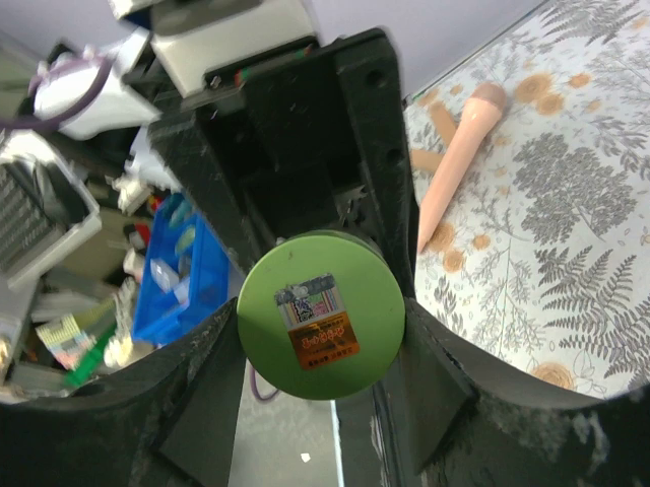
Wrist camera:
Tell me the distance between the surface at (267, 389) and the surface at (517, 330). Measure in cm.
I'd say 37.3 centimetres.
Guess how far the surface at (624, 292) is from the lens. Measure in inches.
The camera is 15.3 inches from the surface at (624, 292).
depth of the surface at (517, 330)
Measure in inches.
Roughly 17.3 inches.
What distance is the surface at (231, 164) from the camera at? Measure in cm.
That's 18.9 centimetres.
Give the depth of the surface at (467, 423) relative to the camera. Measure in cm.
Roughly 6.6 centimetres.
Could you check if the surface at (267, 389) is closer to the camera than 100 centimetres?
yes
